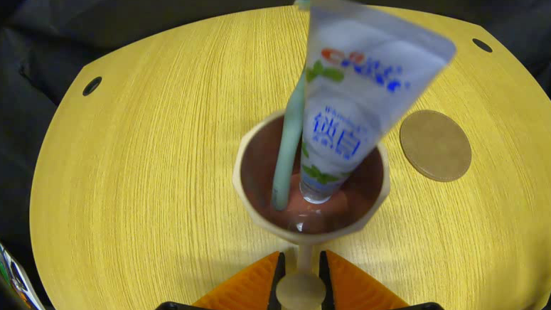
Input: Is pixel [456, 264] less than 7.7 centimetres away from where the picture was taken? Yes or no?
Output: no
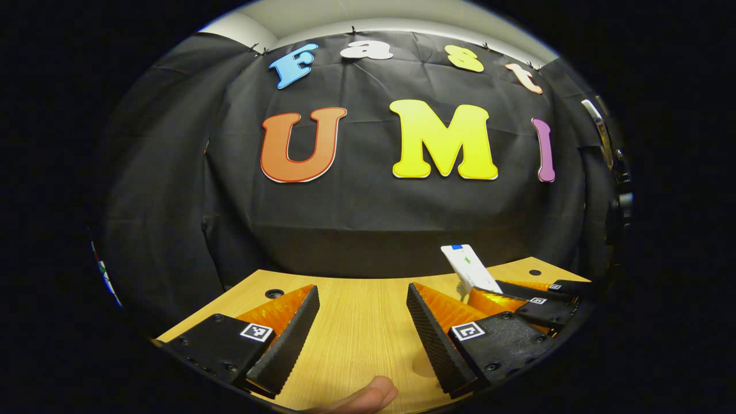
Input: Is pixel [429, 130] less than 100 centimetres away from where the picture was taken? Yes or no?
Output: yes
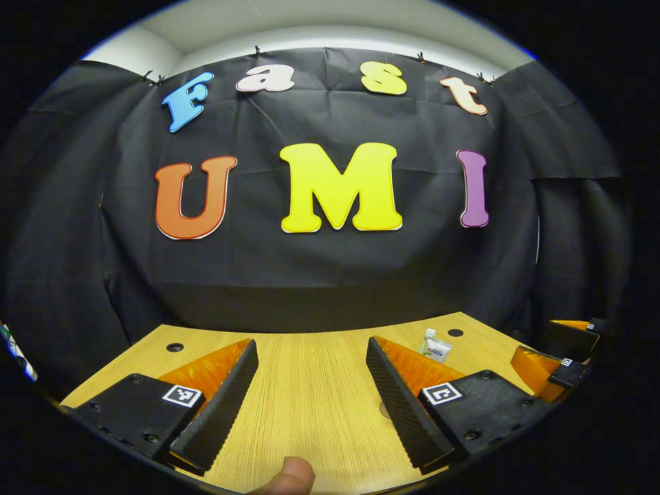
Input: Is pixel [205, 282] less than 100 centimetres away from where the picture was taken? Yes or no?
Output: yes
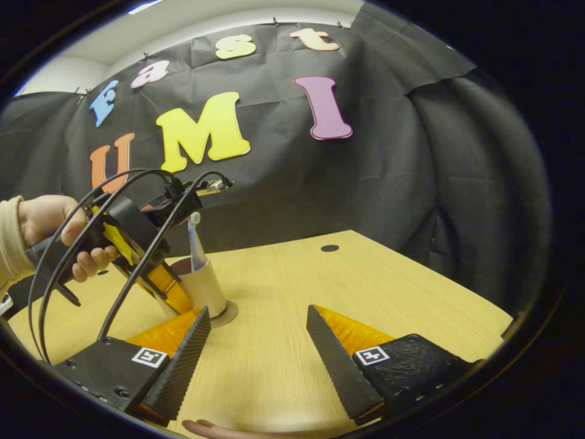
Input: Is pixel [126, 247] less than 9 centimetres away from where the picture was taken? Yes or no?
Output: no
